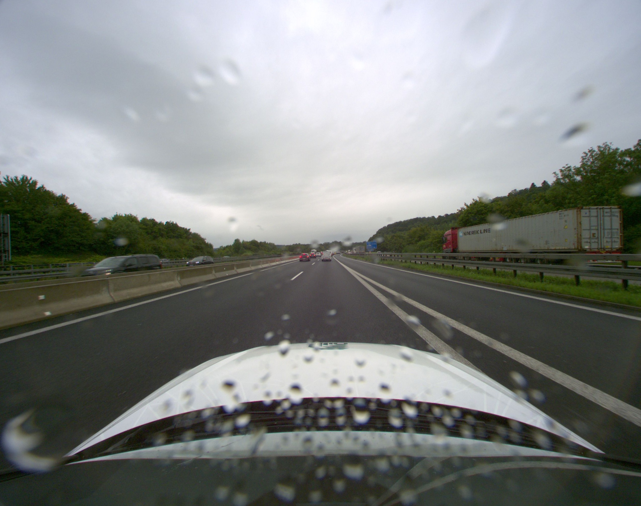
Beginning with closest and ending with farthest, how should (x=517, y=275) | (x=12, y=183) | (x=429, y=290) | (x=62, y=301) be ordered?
(x=62, y=301)
(x=429, y=290)
(x=517, y=275)
(x=12, y=183)

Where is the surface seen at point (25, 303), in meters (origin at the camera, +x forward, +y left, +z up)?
(5.62, 7.01, -1.19)

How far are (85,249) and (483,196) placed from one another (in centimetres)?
7183

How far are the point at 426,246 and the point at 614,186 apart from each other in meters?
32.0

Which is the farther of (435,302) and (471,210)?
(471,210)

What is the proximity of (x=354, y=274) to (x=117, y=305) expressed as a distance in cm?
1271

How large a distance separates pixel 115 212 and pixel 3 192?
2986cm

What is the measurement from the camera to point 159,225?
7281cm

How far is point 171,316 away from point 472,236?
84.0ft

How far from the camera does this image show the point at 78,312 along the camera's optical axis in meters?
6.45

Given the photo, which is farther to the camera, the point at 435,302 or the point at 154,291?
the point at 154,291

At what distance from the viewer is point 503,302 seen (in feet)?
23.1

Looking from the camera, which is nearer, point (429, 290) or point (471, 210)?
point (429, 290)

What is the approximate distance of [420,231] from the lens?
6814 cm

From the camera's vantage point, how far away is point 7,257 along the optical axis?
29744mm

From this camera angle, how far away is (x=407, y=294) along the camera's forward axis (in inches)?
334

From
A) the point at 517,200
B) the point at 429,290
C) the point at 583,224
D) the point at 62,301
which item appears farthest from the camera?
the point at 517,200

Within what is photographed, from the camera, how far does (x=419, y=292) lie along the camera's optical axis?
8.84m

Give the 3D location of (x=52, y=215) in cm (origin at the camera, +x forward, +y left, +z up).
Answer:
(3876, 4407, 577)

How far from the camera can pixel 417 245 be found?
67.6 metres

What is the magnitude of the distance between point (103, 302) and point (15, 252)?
48.6 metres

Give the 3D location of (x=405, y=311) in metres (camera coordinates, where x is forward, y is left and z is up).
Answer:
(6.09, -2.03, -1.49)

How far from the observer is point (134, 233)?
52.9m
